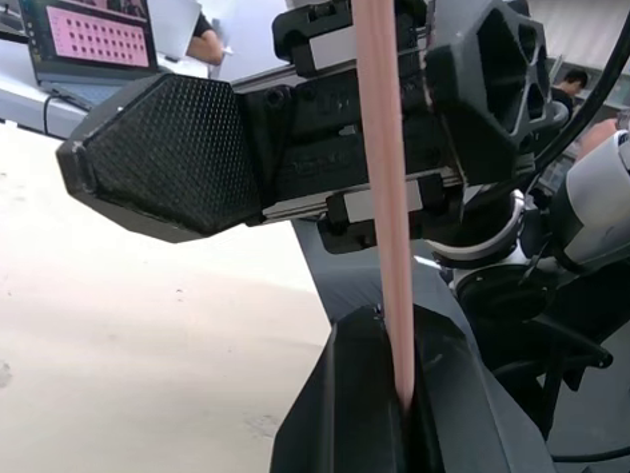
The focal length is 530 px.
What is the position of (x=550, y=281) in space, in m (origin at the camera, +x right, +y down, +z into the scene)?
(0.154, 0.029, 0.333)

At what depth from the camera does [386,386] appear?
6.5 centimetres

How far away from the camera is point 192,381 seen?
0.314m

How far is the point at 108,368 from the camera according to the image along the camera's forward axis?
0.299 metres

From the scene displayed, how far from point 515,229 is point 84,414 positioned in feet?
0.866

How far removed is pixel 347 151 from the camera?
0.446 feet

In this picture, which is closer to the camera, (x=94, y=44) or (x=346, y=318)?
(x=346, y=318)

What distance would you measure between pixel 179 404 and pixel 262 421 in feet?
0.158

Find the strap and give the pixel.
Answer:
(382, 177)

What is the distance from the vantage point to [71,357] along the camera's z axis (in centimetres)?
29.7

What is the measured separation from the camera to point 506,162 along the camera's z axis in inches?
4.22

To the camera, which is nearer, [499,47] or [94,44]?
[499,47]

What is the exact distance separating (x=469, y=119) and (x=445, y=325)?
3.9 cm

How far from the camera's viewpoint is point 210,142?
0.370 ft

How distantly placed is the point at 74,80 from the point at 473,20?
0.955m

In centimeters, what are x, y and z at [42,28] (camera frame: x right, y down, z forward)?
(-43.9, -33.3, 88.7)

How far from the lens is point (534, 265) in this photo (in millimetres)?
332
